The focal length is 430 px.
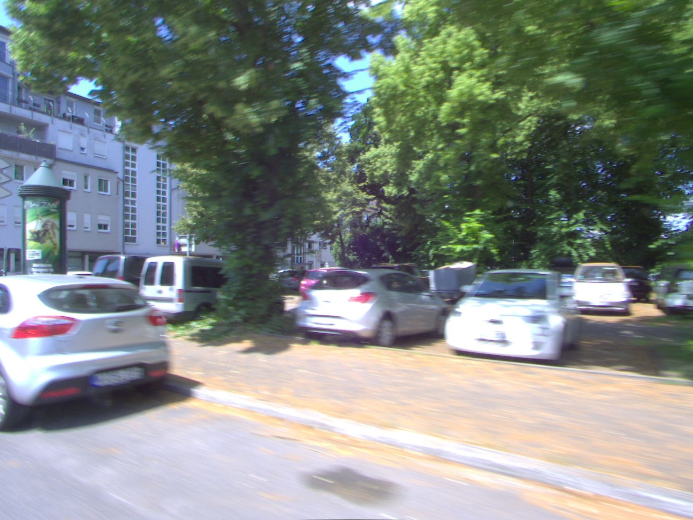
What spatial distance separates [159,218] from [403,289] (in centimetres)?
3396

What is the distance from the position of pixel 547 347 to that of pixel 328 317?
3531mm

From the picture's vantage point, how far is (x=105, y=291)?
15.7 ft

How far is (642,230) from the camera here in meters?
31.6

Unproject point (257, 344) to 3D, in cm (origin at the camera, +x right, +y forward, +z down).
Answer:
(-164, 780, 149)

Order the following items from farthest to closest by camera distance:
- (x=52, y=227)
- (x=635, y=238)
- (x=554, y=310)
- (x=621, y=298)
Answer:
(x=635, y=238), (x=52, y=227), (x=621, y=298), (x=554, y=310)

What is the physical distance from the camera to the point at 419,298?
8.75m

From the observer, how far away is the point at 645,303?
17.5m

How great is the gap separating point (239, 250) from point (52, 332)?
5949 millimetres

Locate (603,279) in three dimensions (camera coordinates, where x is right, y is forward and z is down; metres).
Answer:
(8.37, 13.75, 0.61)

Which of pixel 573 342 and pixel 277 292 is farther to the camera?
pixel 277 292

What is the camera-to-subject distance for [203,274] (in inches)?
473

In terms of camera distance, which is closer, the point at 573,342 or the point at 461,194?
the point at 573,342

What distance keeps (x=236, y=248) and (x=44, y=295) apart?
6984 millimetres

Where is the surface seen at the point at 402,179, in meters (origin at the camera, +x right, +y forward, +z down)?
(3.96, 29.93, -5.42)

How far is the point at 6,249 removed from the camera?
2799cm

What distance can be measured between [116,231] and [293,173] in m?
29.6

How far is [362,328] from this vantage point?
7.23 metres

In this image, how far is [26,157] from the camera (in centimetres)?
2856

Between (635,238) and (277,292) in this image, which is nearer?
(277,292)

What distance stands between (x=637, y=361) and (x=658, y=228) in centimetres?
3093

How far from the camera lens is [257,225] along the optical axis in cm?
963

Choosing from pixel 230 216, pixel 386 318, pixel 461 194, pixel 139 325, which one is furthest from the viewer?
pixel 461 194
